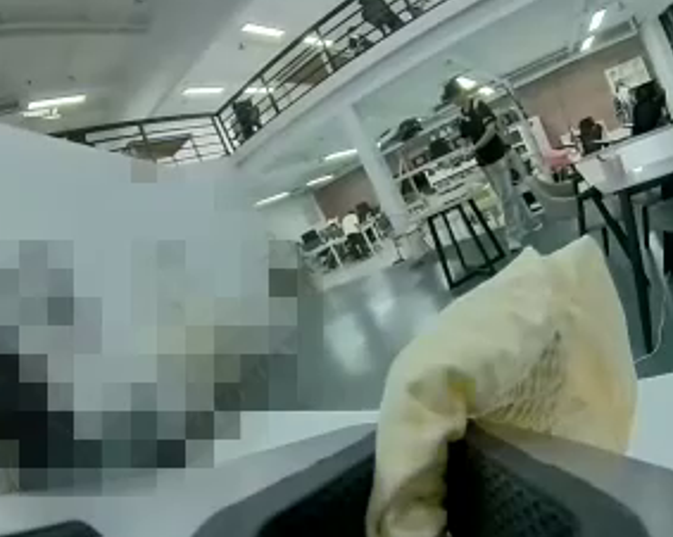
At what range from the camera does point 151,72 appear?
6907mm

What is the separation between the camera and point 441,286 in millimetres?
3456

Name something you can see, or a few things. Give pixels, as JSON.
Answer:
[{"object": "pants", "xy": [500, 355]}]

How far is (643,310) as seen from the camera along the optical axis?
3.617 ft

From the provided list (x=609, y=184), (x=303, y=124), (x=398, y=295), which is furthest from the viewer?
(x=303, y=124)

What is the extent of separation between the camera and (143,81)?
7128 millimetres

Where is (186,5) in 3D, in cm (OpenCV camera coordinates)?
(-285.7, -445.1, 544.9)

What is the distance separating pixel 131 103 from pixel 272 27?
3.596m

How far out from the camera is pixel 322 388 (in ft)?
8.893

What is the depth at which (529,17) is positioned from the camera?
11.755 feet

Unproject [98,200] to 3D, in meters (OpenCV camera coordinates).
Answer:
(-2.043, -0.535, 2.924)

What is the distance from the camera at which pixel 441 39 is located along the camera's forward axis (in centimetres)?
377.9

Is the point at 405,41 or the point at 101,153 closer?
the point at 101,153

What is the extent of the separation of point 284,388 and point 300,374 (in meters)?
0.194

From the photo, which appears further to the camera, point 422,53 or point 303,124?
point 303,124

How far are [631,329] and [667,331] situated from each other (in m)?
0.189

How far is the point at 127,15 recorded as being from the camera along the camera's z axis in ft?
17.459

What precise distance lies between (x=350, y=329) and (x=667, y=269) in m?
2.825
